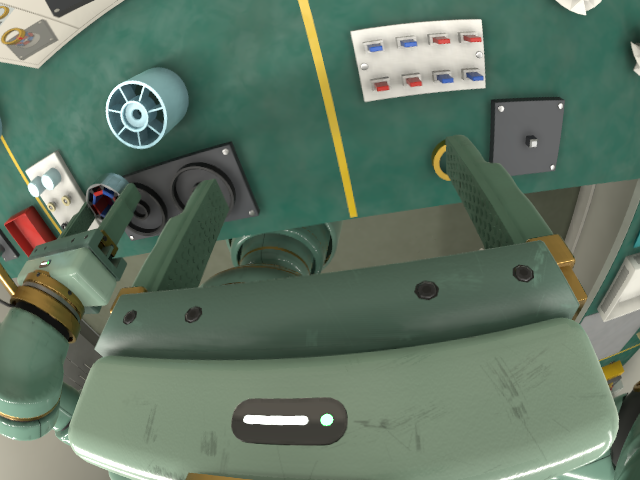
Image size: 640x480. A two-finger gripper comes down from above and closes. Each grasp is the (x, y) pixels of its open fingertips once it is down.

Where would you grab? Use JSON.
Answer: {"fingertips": [[136, 71], [172, 133]]}

